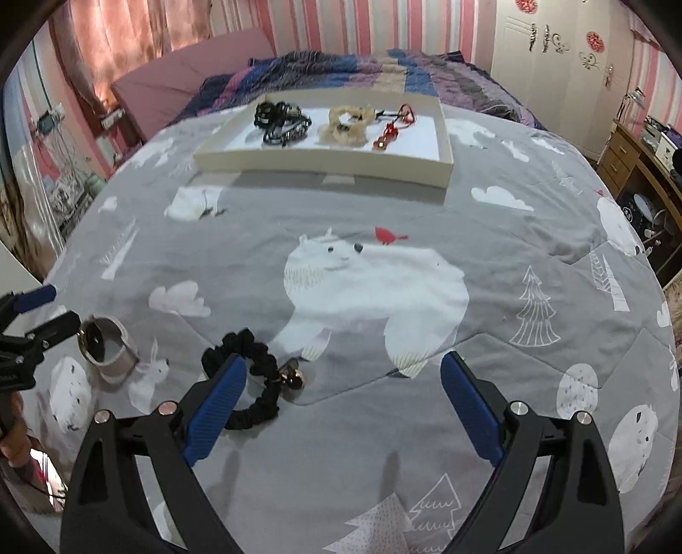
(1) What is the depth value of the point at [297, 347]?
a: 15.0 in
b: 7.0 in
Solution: b
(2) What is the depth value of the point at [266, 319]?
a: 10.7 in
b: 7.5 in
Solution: b
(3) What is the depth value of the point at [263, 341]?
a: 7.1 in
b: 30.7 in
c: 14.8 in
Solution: a
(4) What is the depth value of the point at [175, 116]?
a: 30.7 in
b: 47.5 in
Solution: b
